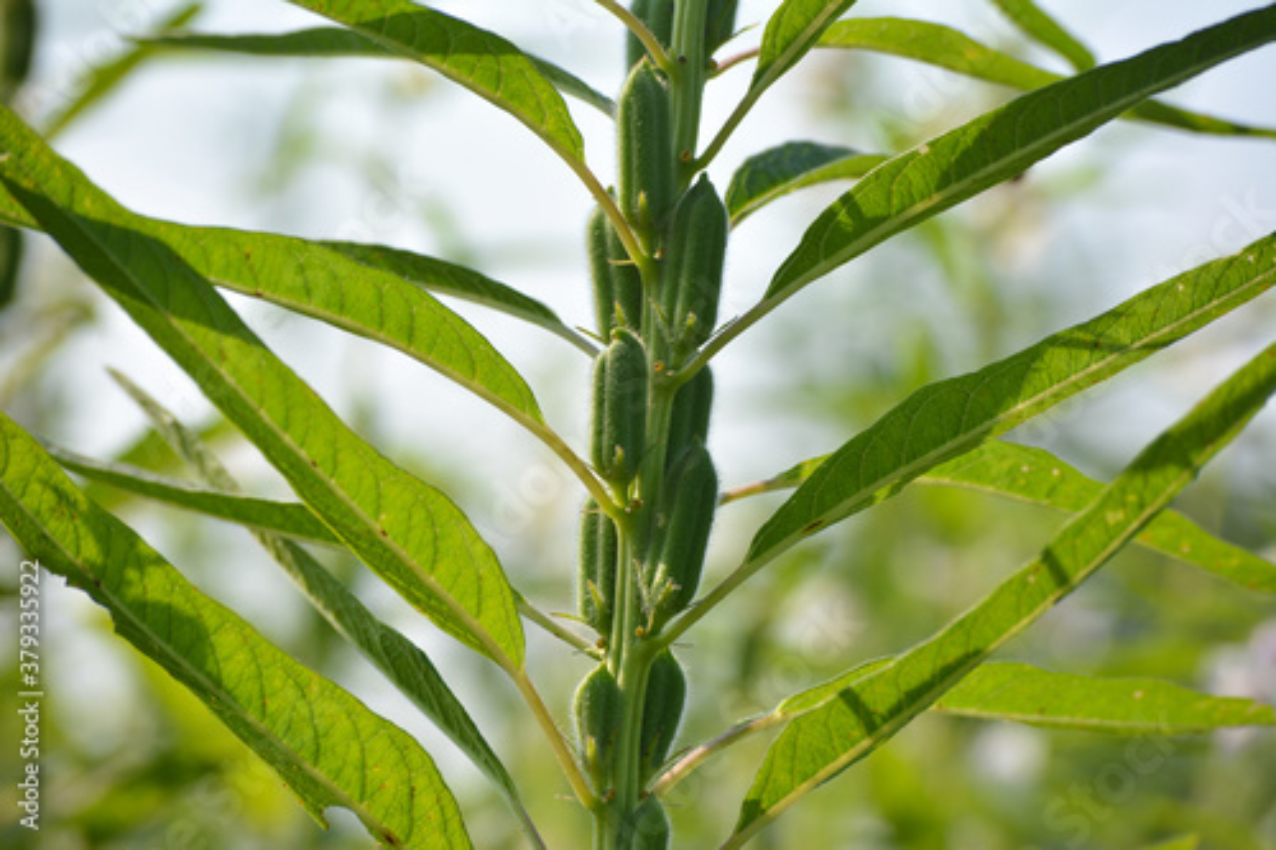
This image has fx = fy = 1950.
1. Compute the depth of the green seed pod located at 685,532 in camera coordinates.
28 cm
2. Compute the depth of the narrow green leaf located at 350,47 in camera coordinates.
33 cm
